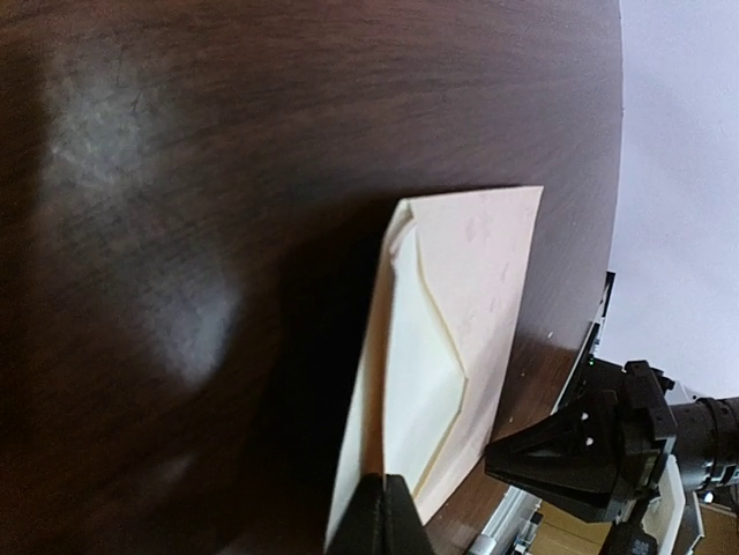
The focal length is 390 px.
1. camera to the envelope at column 463, row 301 distance pls
Answer in m. Number only.
0.134
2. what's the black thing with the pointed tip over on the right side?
it looks like a robot gripper on the end of an arm.
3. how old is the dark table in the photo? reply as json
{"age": null, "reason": "can't tell the table's age from a photo"}
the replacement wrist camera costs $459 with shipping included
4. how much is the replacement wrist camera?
$459 with shipping
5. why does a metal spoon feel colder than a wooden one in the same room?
metal conducts heat away from your hand faster than wood does.
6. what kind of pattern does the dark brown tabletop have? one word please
woodgrain
